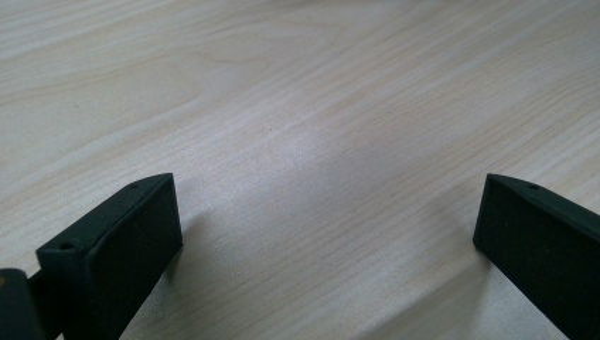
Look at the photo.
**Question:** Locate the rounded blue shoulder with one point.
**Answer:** I don't see any rounded blue shoulder in this image.

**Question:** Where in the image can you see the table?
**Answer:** (304,106)

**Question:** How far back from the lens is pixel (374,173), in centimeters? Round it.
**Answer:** Around 11 cm

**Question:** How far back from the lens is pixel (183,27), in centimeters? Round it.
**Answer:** Around 15 cm

